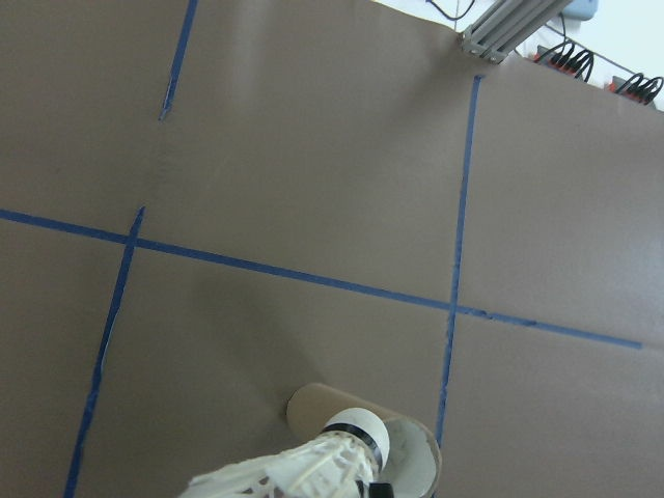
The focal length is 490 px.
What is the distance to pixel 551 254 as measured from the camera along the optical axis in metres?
0.686

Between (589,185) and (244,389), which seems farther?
(589,185)

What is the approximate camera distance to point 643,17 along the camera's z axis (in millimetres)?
845

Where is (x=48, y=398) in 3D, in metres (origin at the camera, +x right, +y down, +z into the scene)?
(-0.286, 0.142, 0.492)

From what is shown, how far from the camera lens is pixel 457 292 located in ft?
2.089

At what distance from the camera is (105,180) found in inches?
21.19

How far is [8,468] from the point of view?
47.4cm

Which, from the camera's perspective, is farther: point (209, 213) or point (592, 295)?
point (592, 295)

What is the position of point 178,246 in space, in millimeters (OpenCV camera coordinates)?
(-171, -13, 549)

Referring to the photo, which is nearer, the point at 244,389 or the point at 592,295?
the point at 244,389

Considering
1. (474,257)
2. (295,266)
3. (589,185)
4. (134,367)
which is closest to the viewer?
(134,367)

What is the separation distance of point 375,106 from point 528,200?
0.255 m

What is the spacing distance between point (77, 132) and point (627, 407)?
0.789 metres

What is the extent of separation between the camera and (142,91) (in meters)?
0.564

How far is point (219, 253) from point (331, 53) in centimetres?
30.3

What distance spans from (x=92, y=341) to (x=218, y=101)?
308 millimetres

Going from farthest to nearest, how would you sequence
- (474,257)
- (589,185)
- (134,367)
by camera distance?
1. (589,185)
2. (474,257)
3. (134,367)

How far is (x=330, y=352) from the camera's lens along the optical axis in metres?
0.579

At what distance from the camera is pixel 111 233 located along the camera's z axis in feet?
1.746

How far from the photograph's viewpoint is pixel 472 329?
635 millimetres

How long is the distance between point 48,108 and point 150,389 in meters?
0.326

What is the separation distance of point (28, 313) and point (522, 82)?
0.706 meters

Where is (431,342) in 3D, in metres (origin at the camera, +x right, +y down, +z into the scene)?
(0.125, 0.107, 0.616)
